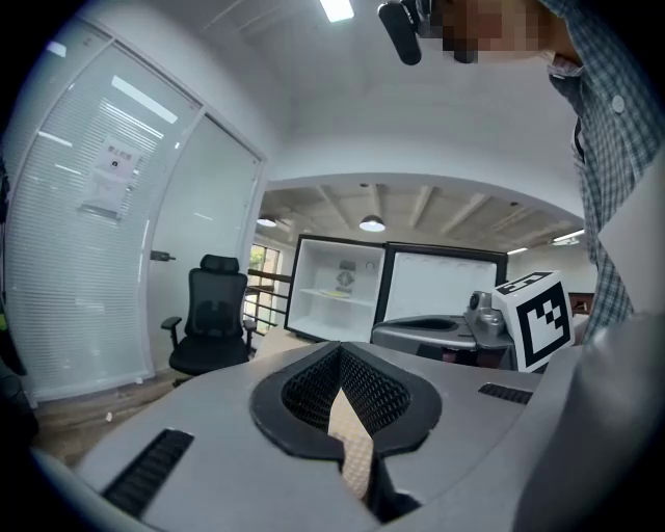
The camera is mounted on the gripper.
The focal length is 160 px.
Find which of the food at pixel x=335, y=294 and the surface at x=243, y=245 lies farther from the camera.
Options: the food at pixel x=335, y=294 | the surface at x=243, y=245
the surface at x=243, y=245
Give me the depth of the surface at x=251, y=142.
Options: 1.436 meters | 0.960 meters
1.436 meters
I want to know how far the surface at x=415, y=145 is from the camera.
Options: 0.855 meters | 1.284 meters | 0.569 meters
1.284 meters
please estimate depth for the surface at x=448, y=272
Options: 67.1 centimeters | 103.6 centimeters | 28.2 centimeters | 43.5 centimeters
43.5 centimeters
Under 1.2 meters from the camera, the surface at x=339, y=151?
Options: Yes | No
No
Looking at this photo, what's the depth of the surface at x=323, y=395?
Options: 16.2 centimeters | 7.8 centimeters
7.8 centimeters
